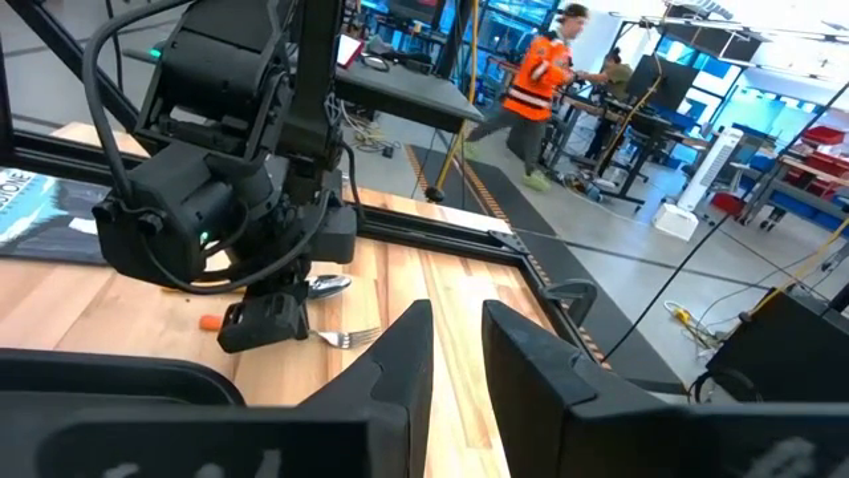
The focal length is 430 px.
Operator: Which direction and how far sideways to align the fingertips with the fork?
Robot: 9.1 centimetres left, more or less.
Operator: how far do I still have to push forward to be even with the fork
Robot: 29.7 centimetres more.
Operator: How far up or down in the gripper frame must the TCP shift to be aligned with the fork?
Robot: Nudge it 20.5 centimetres down.
